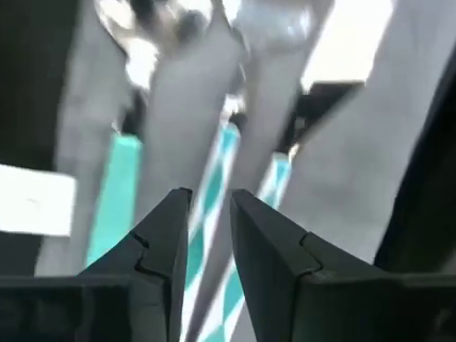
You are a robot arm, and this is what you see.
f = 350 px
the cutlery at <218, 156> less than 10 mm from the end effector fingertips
Nope.
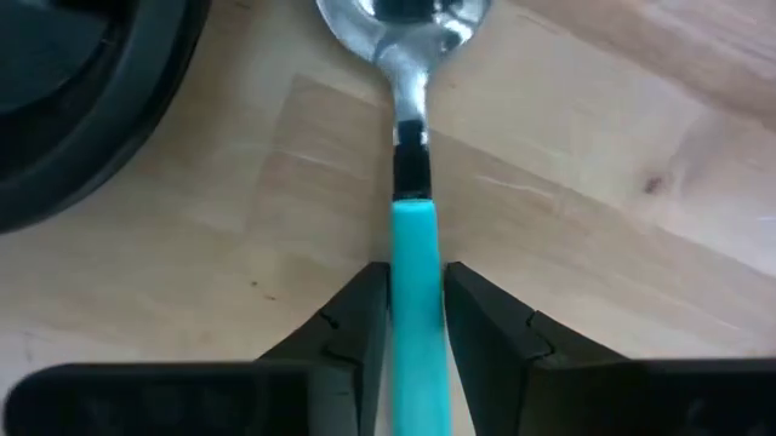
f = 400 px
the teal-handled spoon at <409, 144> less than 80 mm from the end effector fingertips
Yep.
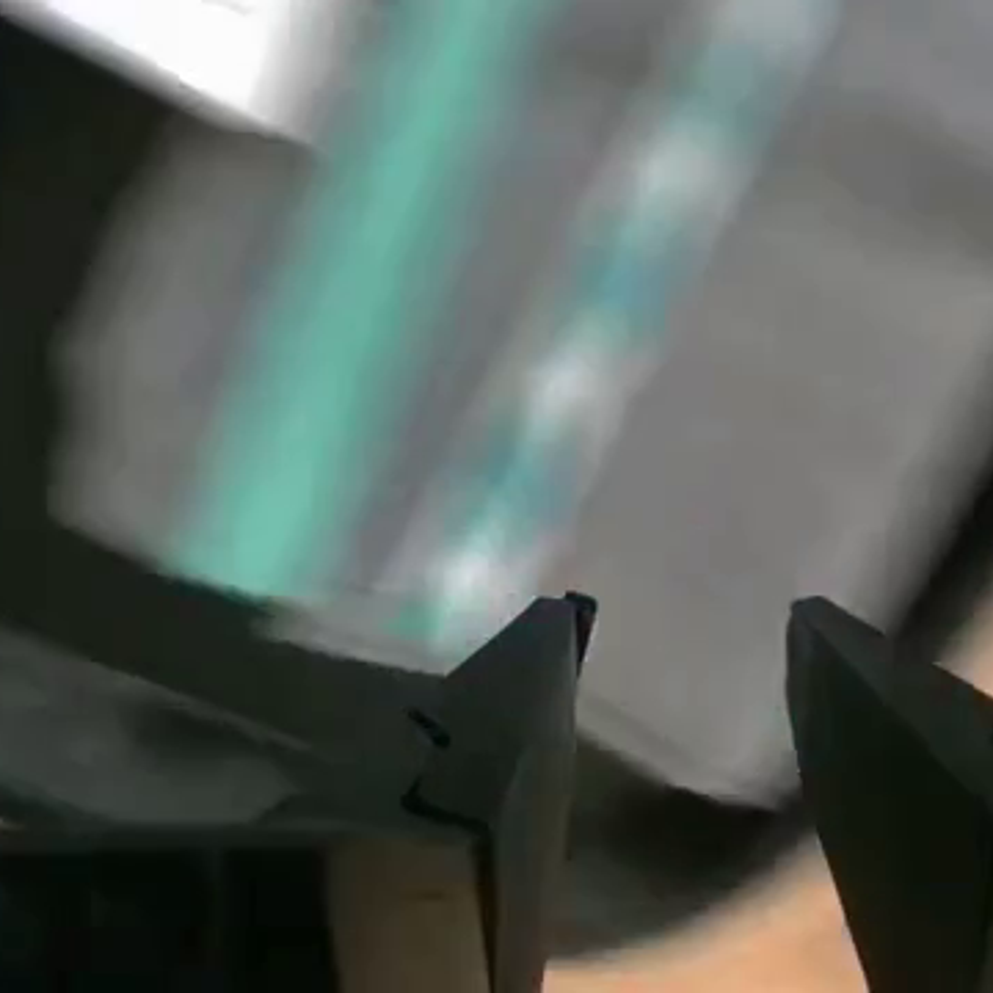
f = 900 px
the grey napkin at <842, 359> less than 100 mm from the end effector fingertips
Yep.
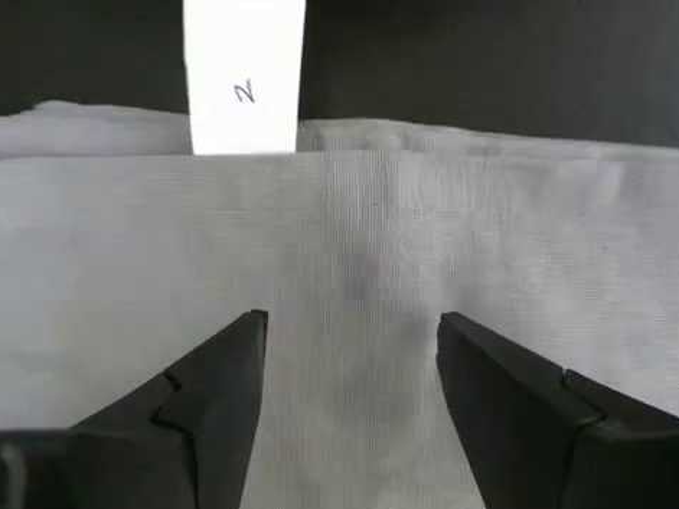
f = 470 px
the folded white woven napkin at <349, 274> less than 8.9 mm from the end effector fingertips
Nope.
